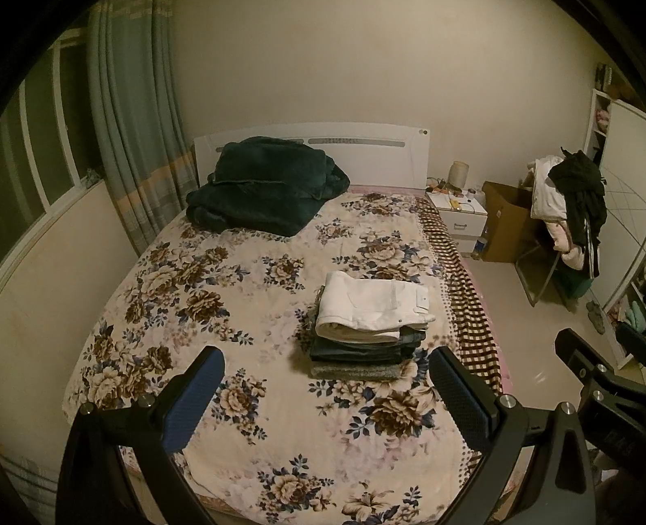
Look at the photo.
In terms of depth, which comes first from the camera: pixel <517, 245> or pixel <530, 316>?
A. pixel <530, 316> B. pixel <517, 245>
A

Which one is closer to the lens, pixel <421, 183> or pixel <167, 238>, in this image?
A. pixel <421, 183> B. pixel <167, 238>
B

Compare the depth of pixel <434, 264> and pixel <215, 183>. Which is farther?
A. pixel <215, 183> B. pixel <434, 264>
A

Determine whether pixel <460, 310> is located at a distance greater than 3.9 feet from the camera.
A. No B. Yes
A

